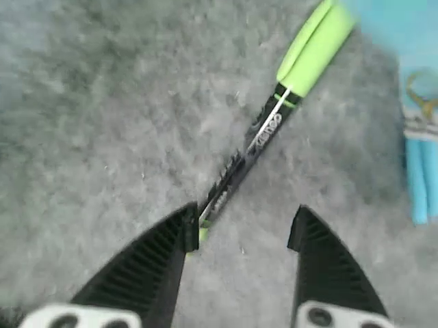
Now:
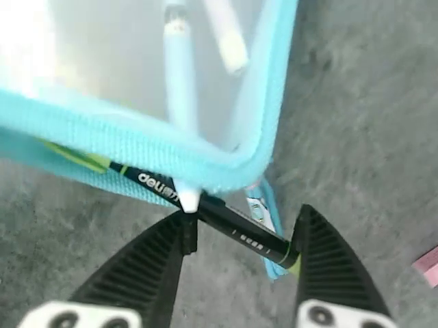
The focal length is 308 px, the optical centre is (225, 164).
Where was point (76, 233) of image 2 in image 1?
[71, 104]
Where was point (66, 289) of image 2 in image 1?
[58, 195]
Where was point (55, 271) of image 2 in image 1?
[37, 165]
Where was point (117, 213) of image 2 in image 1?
[143, 72]
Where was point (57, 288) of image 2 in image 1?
[43, 194]
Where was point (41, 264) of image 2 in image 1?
[14, 152]
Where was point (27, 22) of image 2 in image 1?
out of view
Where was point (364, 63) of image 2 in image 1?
out of view
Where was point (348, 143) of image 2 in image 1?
out of view
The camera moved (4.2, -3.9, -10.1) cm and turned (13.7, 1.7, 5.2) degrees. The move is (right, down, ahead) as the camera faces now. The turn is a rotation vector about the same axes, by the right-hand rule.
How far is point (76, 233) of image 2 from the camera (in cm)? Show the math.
Match in image 1: (71, 104)
Lens distortion: small
Corrected for the turn = (71, 104) rotated by (-13.7, -1.7, -5.2) degrees = (60, 193)
Parallax in y = 193 − 233 = -40 px
Pixels from centre = 193 − 164 = 29 px
Depth = (focal length × move down − pixels from centre × move ahead) ÷ parallax = (308 × (-3.9) − 29 × (-10.1)) ÷ (-40) = (-1201.2 − (-292.9)) ÷ (-40) = -908.3 ÷ (-40) = 22.7 cm
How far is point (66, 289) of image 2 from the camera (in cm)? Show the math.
Match in image 1: (58, 195)
Lens distortion: small
Corrected for the turn = (58, 195) rotated by (-13.7, -1.7, -5.2) degrees = (42, 291)
Parallax in x = 42 − 66 = -24 px
Pixels from centre = 42 − 225 = -183 px
Depth = (focal length × move right − pixels from centre × move ahead) ÷ parallax = (308 × 4.2 − (-183) × (-10.1)) ÷ (-24) = (1293.6 − 1848.3) ÷ (-24) = -554.7 ÷ (-24) = 23.1 cm
